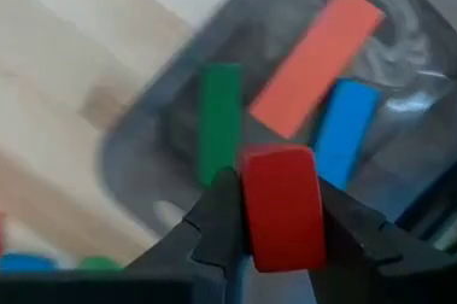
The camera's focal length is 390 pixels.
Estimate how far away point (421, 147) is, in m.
0.25
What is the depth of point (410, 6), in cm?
23.6
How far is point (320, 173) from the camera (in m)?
0.24
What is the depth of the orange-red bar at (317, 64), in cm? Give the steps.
Real span ~ 3.0 cm
Edge pixels: (294, 47), (336, 78)
Span in pixels = sqrt((336 - 294)**2 + (78 - 47)**2) = 52 px
Distance = focal length * real span / span in pixels = 390 * 3.0 / 52 = 22.5 cm
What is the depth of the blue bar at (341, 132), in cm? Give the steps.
Real span ~ 2.7 cm
Edge pixels: (319, 124), (362, 140)
Span in pixels = sqrt((362 - 319)**2 + (140 - 124)**2) = 46 px
Distance = focal length * real span / span in pixels = 390 * 2.7 / 46 = 22.9 cm
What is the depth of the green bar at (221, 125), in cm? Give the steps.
Real span ~ 2.5 cm
Edge pixels: (198, 124), (240, 126)
Span in pixels = sqrt((240 - 198)**2 + (126 - 124)**2) = 42 px
Distance = focal length * real span / span in pixels = 390 * 2.5 / 42 = 23.2 cm
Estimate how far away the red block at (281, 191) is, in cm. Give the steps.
Real span ~ 2.6 cm
Edge pixels: (276, 146), (291, 270)
Span in pixels = sqrt((291 - 276)**2 + (270 - 146)**2) = 125 px
Distance = focal length * real span / span in pixels = 390 * 2.6 / 125 = 8.1 cm
